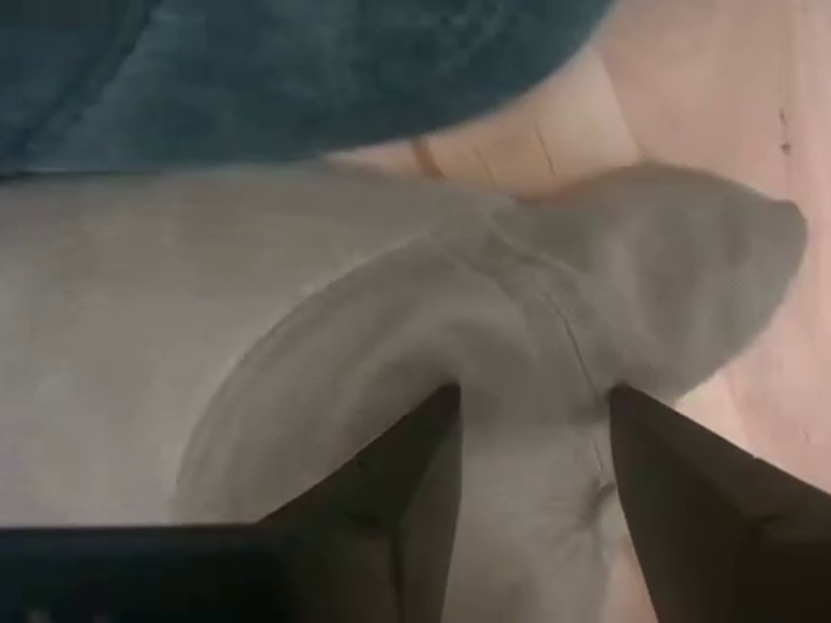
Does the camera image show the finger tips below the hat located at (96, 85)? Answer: yes
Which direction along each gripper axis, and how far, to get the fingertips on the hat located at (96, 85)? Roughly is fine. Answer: 9 centimetres left / 6 centimetres up / 2 centimetres forward
